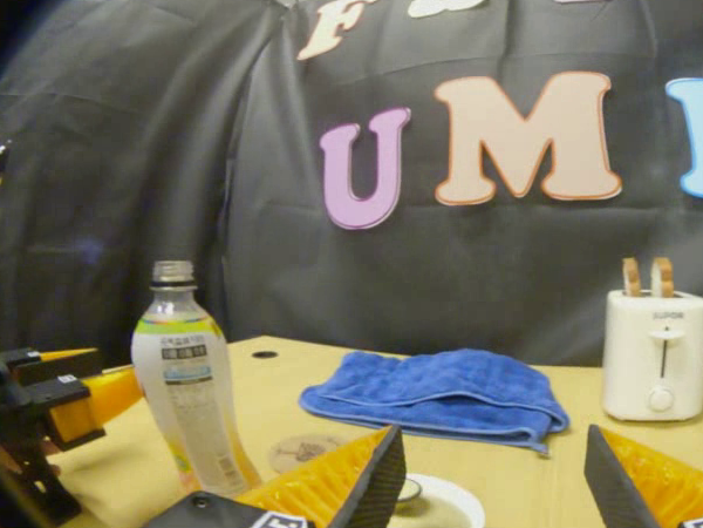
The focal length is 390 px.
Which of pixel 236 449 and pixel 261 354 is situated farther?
pixel 261 354

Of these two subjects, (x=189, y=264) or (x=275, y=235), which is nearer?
(x=189, y=264)

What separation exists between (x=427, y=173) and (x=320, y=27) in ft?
2.934

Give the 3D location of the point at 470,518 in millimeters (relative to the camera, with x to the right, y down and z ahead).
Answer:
(44, 143, 142)

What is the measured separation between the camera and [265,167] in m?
1.093

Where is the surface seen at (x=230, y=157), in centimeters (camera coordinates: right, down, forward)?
(-43.9, -38.8, 119.3)

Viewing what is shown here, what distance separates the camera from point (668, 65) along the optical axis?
0.479 meters

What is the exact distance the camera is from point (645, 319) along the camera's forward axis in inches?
11.62

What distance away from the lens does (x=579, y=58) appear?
611 mm

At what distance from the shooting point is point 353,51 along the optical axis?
1009 mm

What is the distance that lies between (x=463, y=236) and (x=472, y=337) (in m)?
0.237

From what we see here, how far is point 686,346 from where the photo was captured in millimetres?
259

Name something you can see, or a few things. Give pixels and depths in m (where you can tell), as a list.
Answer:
- bottle [190,391]
- white toaster [657,356]: 0.279 m
- folded blue towel [441,391]: 0.391 m
- coaster [304,452]: 0.323 m

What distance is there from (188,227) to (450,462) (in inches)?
40.17

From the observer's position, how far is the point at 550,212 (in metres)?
0.636

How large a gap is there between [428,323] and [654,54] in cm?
85.3

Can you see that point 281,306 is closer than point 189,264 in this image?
No

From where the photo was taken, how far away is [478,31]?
0.764 meters
